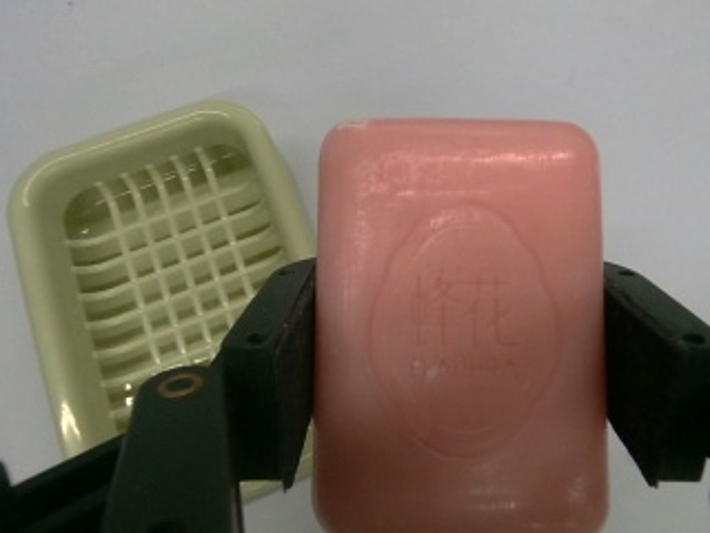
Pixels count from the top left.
(1) Which is farther out, the pale yellow-green soap dish at (154, 267) or the surface at (562, 320)?
Solution: pale yellow-green soap dish at (154, 267)
(2) please estimate depth for the pink soap bar at (458, 323)
I need it in inches. Digits only.
Solution: 3.1
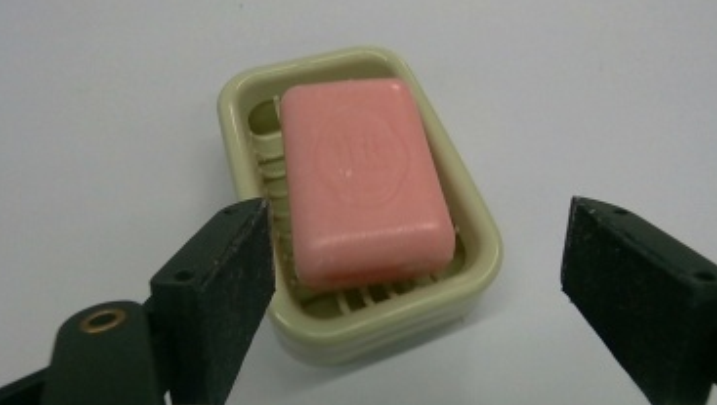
(3) Which is farther out, the pink rectangular soap bar at (366, 175) or the surface at (120, 128)?
Solution: surface at (120, 128)
(4) please estimate depth for the surface at (126, 42)
I need it in inches. Digits only.
Solution: 9.1
